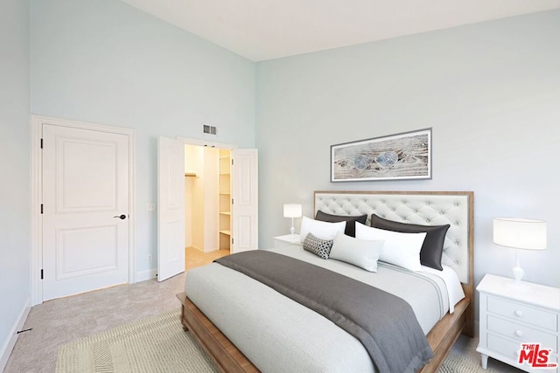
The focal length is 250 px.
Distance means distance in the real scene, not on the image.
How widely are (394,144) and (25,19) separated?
4.26 meters

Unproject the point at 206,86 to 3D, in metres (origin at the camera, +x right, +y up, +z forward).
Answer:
(-1.24, 1.70, 4.27)

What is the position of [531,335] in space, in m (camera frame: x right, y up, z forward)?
(1.77, -1.05, 1.76)

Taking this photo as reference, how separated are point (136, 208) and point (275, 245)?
2.06 metres

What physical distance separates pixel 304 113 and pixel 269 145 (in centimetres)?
91

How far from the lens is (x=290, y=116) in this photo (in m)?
4.23

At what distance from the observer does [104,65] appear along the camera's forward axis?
326cm

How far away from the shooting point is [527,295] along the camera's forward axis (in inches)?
72.9

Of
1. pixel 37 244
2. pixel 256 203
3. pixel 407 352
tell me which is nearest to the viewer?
pixel 407 352

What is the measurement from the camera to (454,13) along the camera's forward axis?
7.89 feet

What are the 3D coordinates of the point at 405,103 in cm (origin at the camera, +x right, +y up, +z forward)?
(146, 96, 291)

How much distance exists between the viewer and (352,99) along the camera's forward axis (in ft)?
11.2

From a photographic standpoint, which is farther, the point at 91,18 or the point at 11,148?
the point at 91,18

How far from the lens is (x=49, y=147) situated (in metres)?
2.93

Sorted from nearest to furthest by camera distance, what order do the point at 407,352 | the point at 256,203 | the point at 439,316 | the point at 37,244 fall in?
1. the point at 407,352
2. the point at 439,316
3. the point at 37,244
4. the point at 256,203

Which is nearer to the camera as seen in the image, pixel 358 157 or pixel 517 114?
pixel 517 114

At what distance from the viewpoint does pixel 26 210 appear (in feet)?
8.84

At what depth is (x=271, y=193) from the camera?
456 cm

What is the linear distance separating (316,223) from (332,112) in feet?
5.45

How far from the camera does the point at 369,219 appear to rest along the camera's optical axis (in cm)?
313

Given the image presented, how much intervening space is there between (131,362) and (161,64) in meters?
3.72

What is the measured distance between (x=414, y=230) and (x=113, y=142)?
12.5 ft

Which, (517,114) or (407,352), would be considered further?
(517,114)
